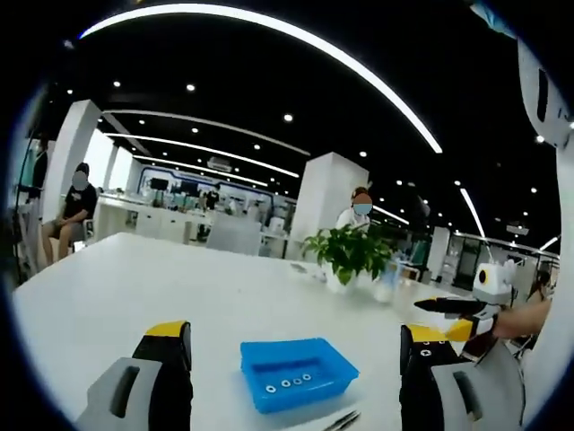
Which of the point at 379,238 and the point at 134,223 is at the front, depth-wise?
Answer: point at 379,238
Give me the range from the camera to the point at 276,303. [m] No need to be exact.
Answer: 0.6
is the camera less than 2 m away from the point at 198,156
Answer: No
